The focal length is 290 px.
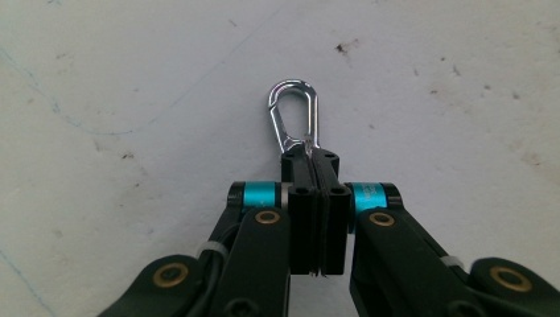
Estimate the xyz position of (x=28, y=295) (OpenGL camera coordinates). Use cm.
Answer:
(-9.8, -5.4, -11.1)

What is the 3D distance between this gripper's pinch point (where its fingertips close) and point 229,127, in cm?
4.4

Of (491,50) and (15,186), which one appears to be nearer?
(15,186)

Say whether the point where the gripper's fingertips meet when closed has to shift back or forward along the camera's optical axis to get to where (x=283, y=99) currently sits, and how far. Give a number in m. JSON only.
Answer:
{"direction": "forward", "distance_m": 0.025}

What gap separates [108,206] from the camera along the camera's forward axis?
122 mm

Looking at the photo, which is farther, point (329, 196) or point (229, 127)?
point (229, 127)

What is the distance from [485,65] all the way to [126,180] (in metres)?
0.182

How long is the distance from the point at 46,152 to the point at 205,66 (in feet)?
0.268

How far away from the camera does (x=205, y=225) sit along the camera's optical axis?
12.0cm

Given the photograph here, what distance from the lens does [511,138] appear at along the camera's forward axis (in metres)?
0.133

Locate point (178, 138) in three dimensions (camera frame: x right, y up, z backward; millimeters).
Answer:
(-46, 9, -131)

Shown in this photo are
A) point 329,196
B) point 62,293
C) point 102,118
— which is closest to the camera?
point 329,196

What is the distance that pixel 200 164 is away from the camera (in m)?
0.127

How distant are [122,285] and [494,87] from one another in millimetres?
192

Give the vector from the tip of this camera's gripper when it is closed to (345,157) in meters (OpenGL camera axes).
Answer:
(0.019, 0.006, -0.017)

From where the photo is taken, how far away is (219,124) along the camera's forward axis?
0.133 metres

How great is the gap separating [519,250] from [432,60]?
0.095 metres

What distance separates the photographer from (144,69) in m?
0.141

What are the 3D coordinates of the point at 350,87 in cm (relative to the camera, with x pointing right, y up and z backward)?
(3.5, 3.4, -13.9)

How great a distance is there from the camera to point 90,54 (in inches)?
5.61

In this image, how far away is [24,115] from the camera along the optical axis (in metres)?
0.133

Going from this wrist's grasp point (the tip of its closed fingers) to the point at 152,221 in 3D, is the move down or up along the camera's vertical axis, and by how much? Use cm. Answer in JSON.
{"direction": "down", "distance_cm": 2.0}

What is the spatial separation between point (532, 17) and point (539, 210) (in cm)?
10.5

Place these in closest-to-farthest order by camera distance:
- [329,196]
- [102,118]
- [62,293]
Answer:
[329,196] < [62,293] < [102,118]

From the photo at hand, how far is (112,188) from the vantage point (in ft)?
0.406

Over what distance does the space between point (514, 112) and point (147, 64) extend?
18.1 centimetres
